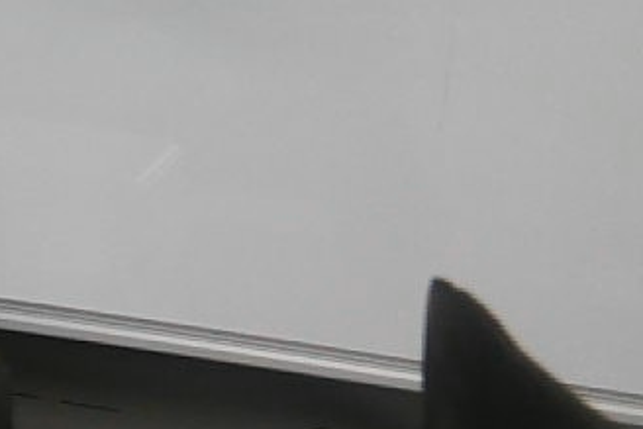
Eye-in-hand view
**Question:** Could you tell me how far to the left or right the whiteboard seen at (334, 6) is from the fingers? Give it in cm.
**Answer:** right 5.0 cm

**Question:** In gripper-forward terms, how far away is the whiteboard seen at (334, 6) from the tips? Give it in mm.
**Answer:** approx. 305 mm

